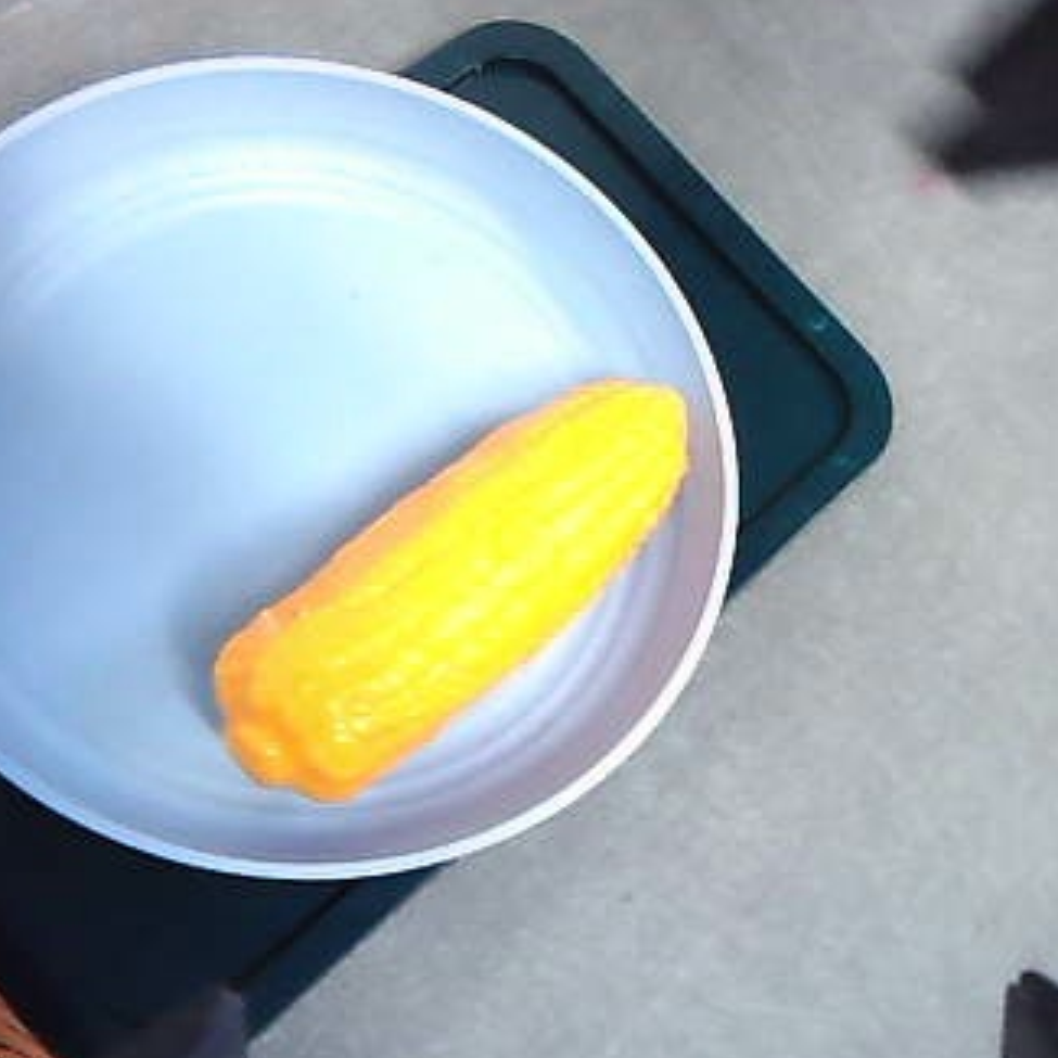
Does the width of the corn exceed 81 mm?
no
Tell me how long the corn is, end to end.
about 142 mm
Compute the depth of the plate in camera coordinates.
about 378 mm
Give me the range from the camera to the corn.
about 336 mm
